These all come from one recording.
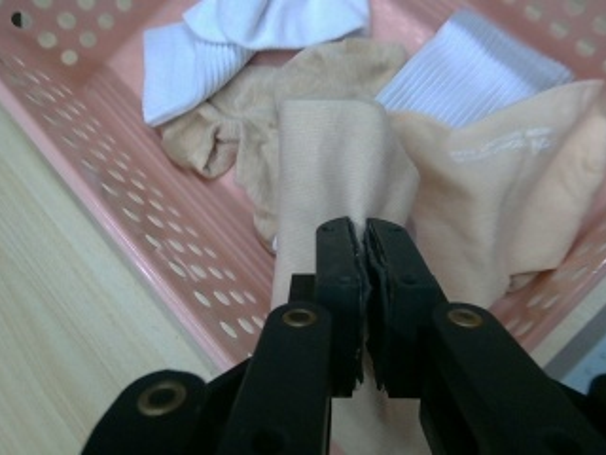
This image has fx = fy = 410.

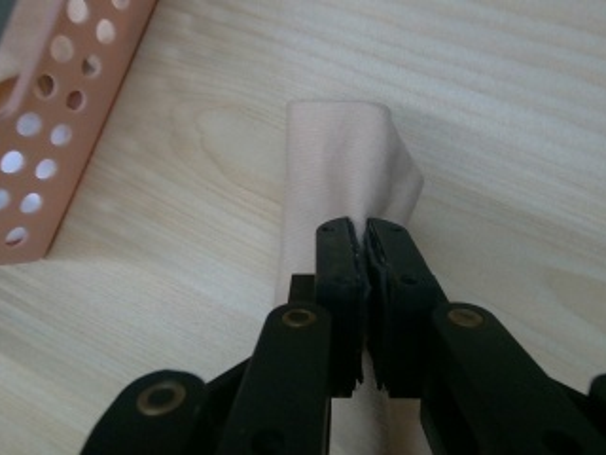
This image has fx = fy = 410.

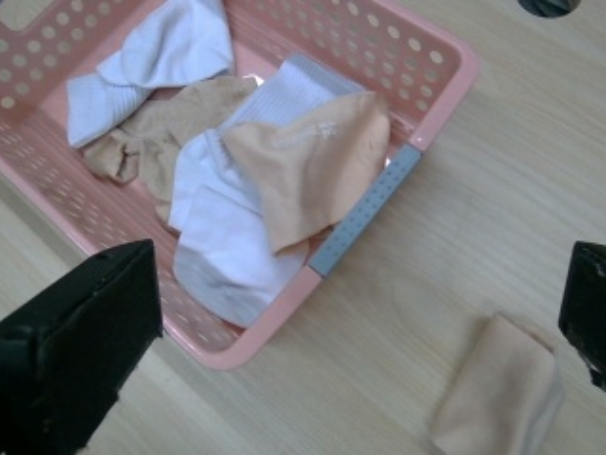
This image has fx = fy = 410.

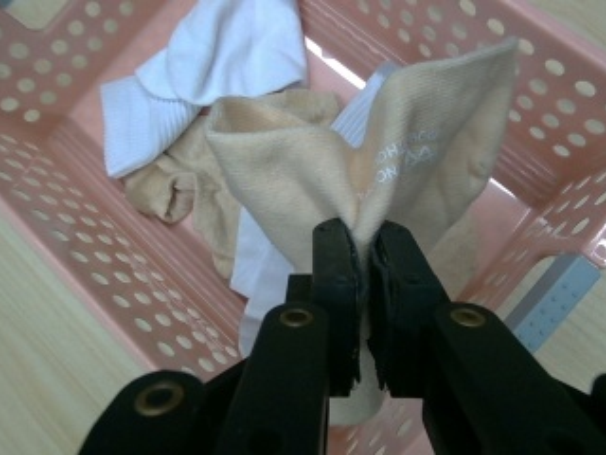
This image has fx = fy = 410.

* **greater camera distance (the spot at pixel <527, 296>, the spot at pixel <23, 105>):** the spot at pixel <23, 105>
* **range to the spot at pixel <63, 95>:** 26.6 cm
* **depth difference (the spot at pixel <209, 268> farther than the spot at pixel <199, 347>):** 4.9 cm
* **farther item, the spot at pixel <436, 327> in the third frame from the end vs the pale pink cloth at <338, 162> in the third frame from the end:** the pale pink cloth at <338, 162> in the third frame from the end
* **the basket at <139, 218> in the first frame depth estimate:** 16.4 cm
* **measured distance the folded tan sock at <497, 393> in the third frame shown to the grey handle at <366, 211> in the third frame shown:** 13.8 cm
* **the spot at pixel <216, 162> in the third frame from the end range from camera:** 17.8 cm
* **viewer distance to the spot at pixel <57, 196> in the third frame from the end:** 18.0 cm
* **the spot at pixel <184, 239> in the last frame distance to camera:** 25.3 cm
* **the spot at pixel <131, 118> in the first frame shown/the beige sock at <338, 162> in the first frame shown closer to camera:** the beige sock at <338, 162> in the first frame shown
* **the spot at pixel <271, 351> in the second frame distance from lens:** 6.4 cm
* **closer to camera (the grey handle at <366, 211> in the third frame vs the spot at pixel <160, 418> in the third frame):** the grey handle at <366, 211> in the third frame
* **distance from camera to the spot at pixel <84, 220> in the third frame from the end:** 18.9 cm
